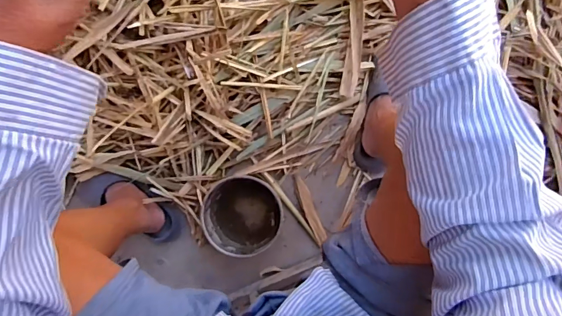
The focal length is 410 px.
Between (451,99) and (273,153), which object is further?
(273,153)

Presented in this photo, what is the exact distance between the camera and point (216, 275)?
2.957 ft

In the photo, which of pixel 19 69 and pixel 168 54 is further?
pixel 168 54

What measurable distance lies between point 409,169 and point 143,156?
641 mm

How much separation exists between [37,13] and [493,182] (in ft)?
1.143

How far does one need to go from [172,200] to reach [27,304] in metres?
0.549

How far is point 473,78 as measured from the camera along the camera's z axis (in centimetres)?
29.7

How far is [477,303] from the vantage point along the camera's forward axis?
29.2 centimetres

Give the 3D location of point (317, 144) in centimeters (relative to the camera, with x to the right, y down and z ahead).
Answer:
(7.8, -2.8, 85.3)

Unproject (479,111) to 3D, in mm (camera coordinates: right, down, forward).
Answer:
(154, -36, 303)

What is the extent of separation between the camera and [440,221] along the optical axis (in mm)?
326

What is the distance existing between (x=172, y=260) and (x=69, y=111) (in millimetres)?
645

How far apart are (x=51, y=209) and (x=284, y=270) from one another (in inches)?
22.58

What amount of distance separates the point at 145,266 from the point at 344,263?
570 millimetres

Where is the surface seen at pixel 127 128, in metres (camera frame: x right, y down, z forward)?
(-0.296, -0.056, 0.824)

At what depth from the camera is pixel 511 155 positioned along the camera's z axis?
292mm

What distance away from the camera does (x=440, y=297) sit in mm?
326

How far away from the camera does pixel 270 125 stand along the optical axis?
0.825m

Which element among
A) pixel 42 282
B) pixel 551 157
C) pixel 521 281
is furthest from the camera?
pixel 551 157

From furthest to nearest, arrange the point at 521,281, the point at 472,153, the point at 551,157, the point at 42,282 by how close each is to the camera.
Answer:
the point at 551,157 → the point at 42,282 → the point at 472,153 → the point at 521,281

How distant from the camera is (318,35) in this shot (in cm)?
82.3

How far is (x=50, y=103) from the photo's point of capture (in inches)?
12.31

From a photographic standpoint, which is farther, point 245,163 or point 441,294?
point 245,163
